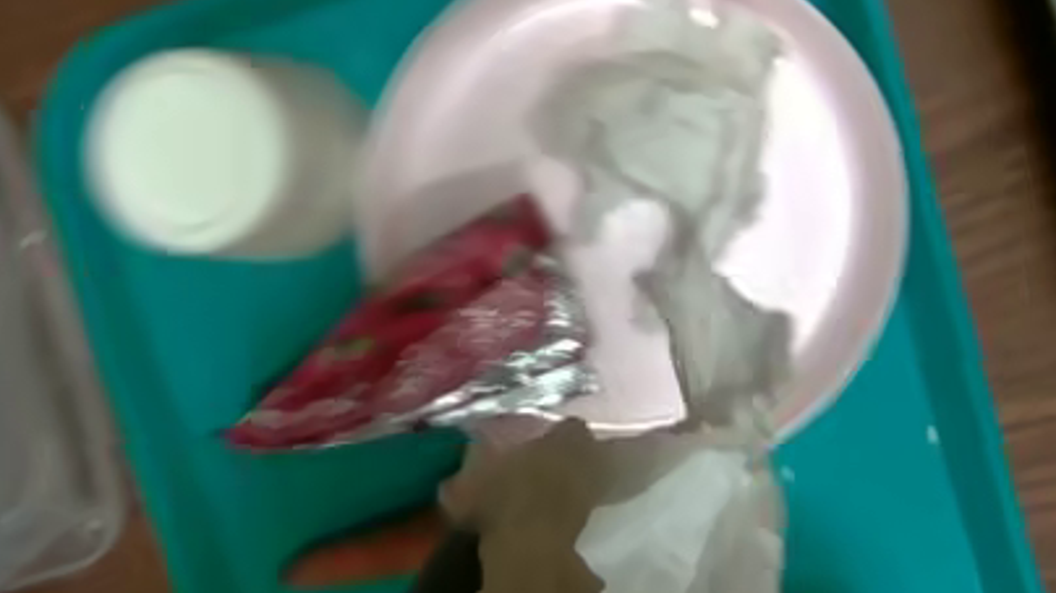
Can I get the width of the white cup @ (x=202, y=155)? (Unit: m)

0.055 m

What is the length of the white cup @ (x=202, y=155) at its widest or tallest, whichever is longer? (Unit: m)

0.081 m

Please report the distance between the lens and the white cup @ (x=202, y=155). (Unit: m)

0.232 m

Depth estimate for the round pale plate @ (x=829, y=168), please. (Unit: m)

0.296 m

